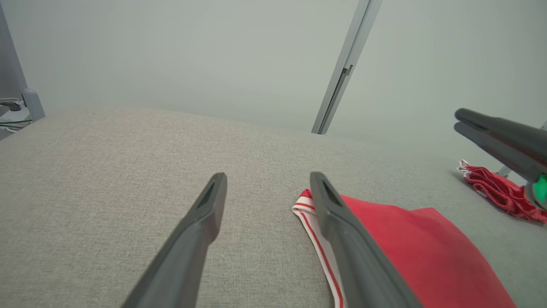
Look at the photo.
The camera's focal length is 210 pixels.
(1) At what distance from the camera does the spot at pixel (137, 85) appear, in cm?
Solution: 66.2 centimetres
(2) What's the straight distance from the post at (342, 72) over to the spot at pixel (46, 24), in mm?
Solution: 888 millimetres
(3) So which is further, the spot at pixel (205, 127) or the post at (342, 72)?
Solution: the post at (342, 72)
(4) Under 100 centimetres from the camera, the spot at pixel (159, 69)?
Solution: yes
